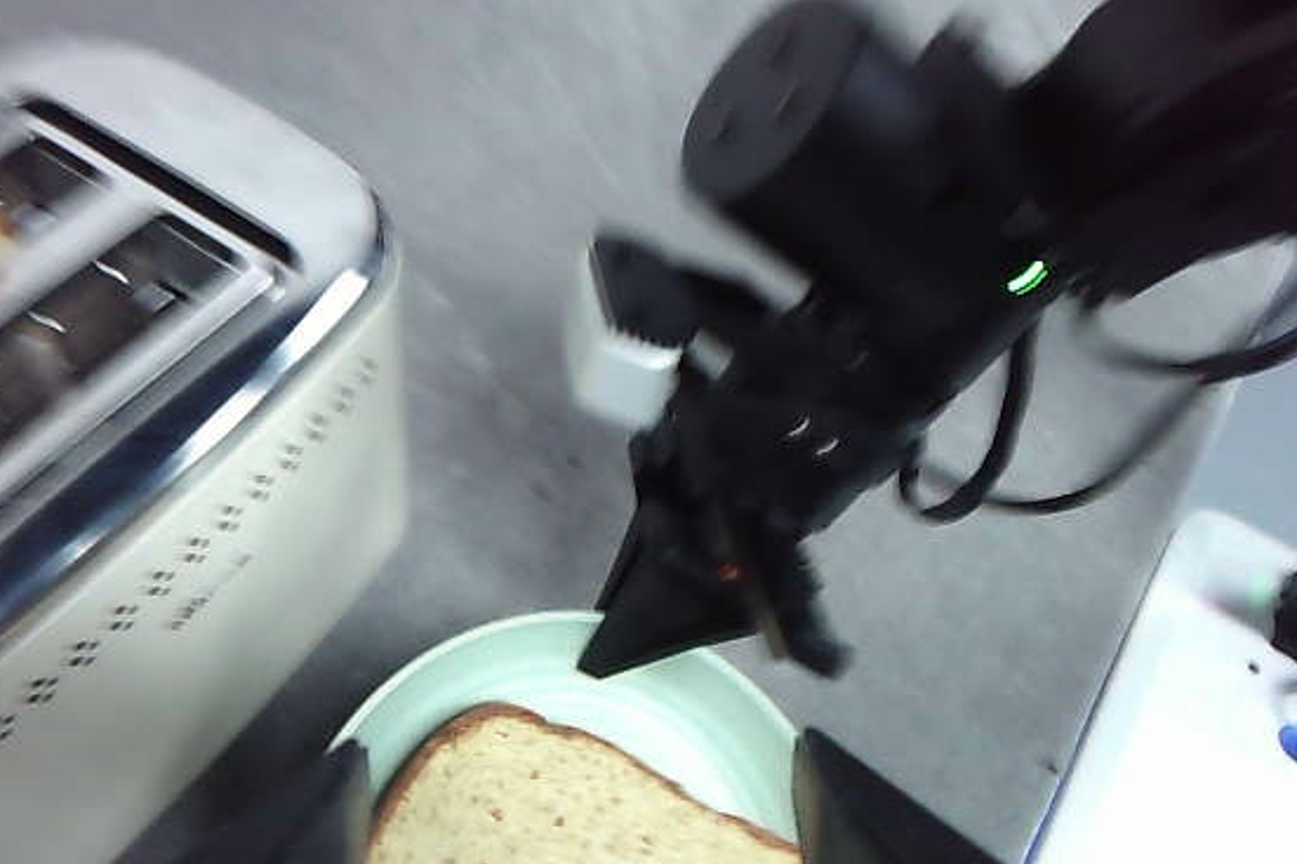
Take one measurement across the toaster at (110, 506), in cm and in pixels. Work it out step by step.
Real size ≈ 27.6 cm
Endpoints: (110, 45), (110, 860)
Apparent size = 860 − 45 = 815 px
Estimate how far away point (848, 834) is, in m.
0.10
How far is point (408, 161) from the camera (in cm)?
62.3
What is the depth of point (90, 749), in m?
0.32
